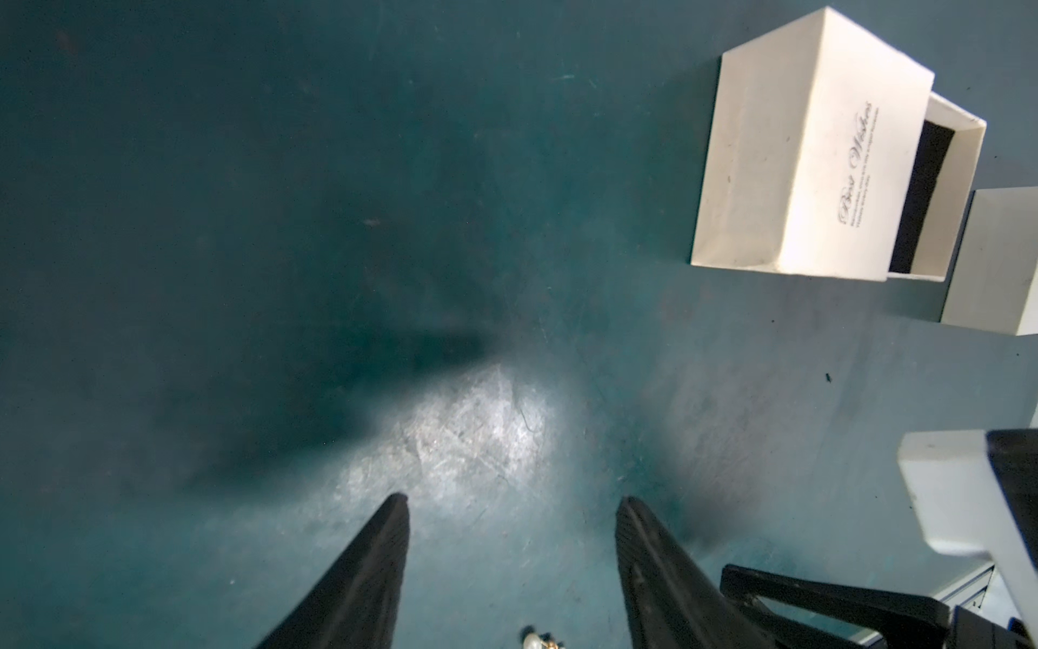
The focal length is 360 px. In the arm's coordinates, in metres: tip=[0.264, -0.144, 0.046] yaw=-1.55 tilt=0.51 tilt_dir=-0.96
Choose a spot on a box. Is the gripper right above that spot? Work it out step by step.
Box: pixel (827, 102)
Where the gripper would land: (471, 451)
Offset right in the picture ~ 0.116 m
Offset up in the picture ~ 0.109 m
Picture right, in the arm's axes = (cos(yaw), sin(yaw)) = (cos(-1.55), sin(-1.55)) = (0.021, -1.000)
Picture up, in the arm's axes = (-sin(yaw), cos(yaw)) = (1.000, 0.021)
Move = offset right * picture right + offset up * picture up = 0.116 * (0.021, -1.000) + 0.109 * (1.000, 0.021) = (0.111, -0.114) m
Goal = tip + move = (0.264, -0.144) + (0.111, -0.114) = (0.375, -0.258) m
Distance to move = sqrt(0.111**2 + (-0.114)**2) = 0.159 m
Lined up (within 0.02 m)? 0.159 >= 0.02, so no
